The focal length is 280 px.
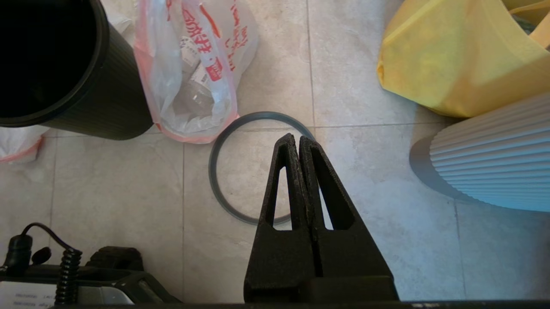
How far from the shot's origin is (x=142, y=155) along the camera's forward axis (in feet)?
2.114

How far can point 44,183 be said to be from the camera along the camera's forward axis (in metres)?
0.637

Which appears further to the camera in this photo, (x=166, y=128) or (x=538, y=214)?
(x=538, y=214)

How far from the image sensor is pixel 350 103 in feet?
2.120

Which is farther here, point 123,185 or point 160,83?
point 123,185

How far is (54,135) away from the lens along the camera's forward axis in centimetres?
65.0

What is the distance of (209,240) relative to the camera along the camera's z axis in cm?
61.6

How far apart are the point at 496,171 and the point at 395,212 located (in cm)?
25.3

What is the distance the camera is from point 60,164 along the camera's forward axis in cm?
64.2

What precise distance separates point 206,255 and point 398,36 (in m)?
0.628

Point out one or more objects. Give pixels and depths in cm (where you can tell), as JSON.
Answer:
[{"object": "bin", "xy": [59, 73], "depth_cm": 57.2}, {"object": "hoop", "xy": [224, 202]}]

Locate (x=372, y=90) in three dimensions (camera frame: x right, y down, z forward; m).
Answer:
(0.227, -0.155, 0.648)

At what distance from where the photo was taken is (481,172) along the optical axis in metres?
0.421

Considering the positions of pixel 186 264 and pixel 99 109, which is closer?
pixel 99 109

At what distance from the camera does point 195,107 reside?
0.585 meters

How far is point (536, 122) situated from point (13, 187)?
98.5 cm

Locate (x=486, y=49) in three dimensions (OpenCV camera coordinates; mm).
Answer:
(296, -150, 380)

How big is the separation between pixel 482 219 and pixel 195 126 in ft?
2.196
